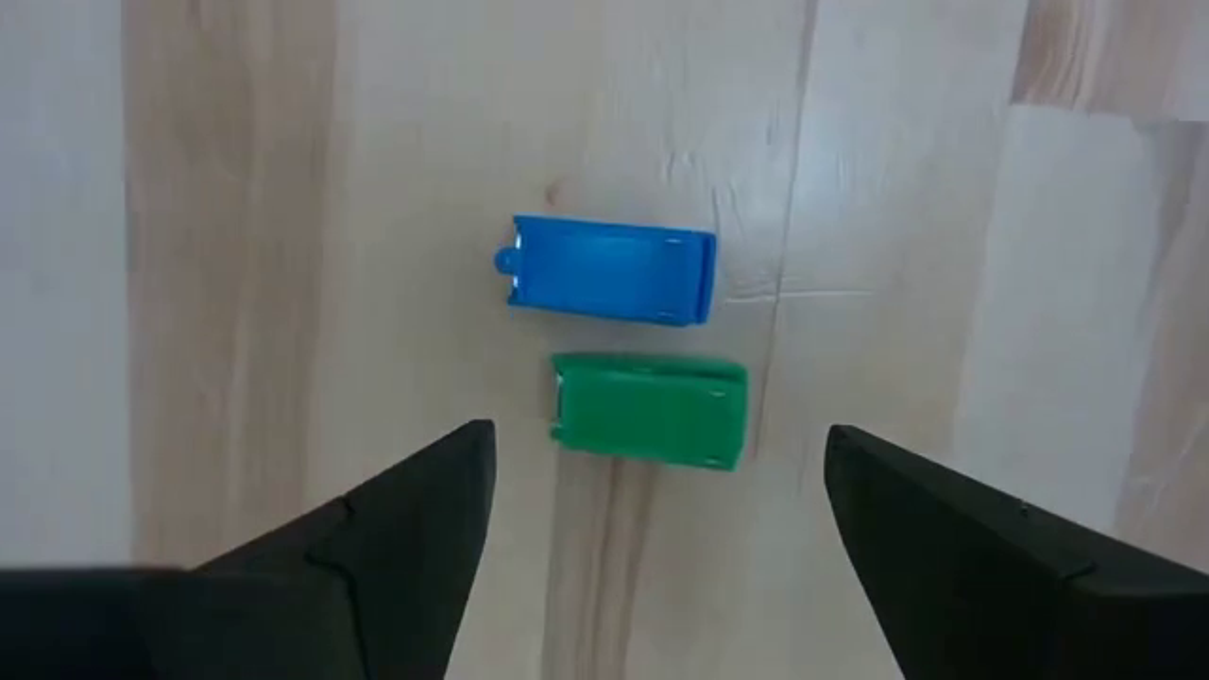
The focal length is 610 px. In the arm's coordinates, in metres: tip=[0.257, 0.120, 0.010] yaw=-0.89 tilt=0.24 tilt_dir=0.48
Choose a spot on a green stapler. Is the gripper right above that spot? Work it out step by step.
Green stapler: at (647, 414)
Where the gripper would land: (663, 442)
Gap right in the picture ≈ -0.003 m
Gap up in the picture ≈ 0.005 m
Picture right, in the arm's axes = (cos(yaw), sin(yaw)) = (cos(-0.89), sin(-0.89)) = (0.629, -0.777)
Picture up, in the arm's axes = (-sin(yaw), cos(yaw)) = (0.777, 0.629)
Move = gap right * picture right + gap up * picture up = -0.003 * (0.629, -0.777) + 0.005 * (0.777, 0.629) = (0.002, 0.005) m
New position = tip + move = (0.257, 0.120) + (0.002, 0.005) = (0.259, 0.125) m
Length of the move = sqrt(0.002^2 + 0.005^2) = 0.005 m
Lined up (within 0.02 m)? 0.005 < 0.02, so yes
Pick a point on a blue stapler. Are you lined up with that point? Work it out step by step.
Blue stapler: at (614, 269)
Where the gripper would land: (663, 442)
Gap right in the picture ≈ -0.008 m
Gap up in the picture ≈ 0.031 m
Picture right, in the arm's axes = (cos(yaw), sin(yaw)) = (cos(-0.89), sin(-0.89)) = (0.629, -0.777)
Picture up, in the arm's axes = (-sin(yaw), cos(yaw)) = (0.777, 0.629)
Move = gap right * picture right + gap up * picture up = -0.008 * (0.629, -0.777) + 0.031 * (0.777, 0.629) = (0.019, 0.026) m
New position = tip + move = (0.257, 0.120) + (0.019, 0.026) = (0.276, 0.146) m
Length of the move = sqrt(0.019^2 + 0.026^2) = 0.032 m
Lined up (within 0.02 m)? 0.032 >= 0.02, so no
